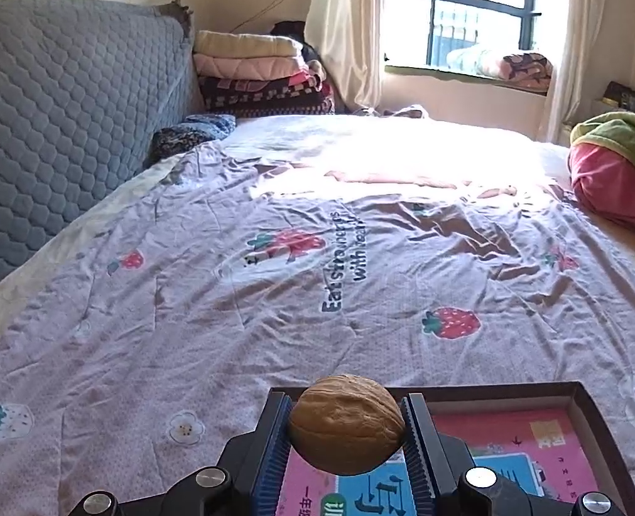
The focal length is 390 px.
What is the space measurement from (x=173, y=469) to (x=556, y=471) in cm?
33.0

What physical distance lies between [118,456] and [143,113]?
112.8cm

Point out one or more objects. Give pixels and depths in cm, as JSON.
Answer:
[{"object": "brown walnut", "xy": [347, 423], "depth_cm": 9.7}, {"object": "dark-rimmed tray", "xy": [600, 426], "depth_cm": 25.7}, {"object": "lilac strawberry-print sheet", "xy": [356, 263], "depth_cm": 54.7}]

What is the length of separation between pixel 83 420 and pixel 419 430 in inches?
13.82

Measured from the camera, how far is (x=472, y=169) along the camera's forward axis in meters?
0.918

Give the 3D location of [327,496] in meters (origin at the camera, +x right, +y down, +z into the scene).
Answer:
(0.005, 0.184, 0.260)

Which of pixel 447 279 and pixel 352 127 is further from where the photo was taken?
pixel 352 127

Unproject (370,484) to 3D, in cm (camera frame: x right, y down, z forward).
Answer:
(4.0, 17.8, 26.6)

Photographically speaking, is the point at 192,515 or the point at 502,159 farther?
the point at 502,159

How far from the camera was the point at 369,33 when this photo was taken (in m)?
2.236

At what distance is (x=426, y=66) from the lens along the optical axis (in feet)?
8.336

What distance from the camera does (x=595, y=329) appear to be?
0.414m

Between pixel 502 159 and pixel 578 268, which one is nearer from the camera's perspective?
pixel 578 268

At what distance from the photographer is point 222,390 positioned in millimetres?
351

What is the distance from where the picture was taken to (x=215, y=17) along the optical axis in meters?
2.228

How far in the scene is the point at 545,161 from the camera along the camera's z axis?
1.098 metres

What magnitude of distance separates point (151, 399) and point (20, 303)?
13.04 inches

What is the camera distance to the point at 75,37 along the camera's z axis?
75.8 centimetres
